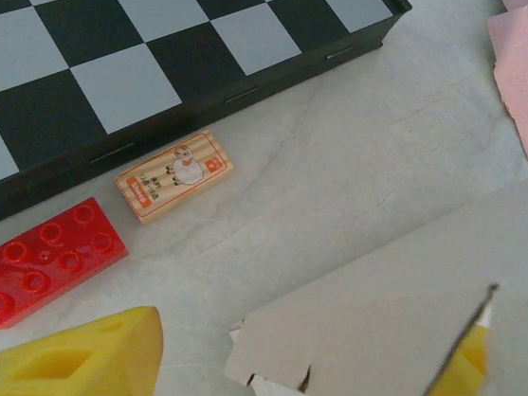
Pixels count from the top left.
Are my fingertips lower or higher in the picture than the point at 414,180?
Lower
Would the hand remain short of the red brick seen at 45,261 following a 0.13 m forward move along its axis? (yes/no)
No
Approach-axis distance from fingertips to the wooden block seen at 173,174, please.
0.118 m
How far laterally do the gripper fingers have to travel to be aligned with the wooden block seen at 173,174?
Left 0.054 m
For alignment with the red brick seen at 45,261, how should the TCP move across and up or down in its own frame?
Left 0.104 m; down 0.033 m
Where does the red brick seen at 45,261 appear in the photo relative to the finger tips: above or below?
Above
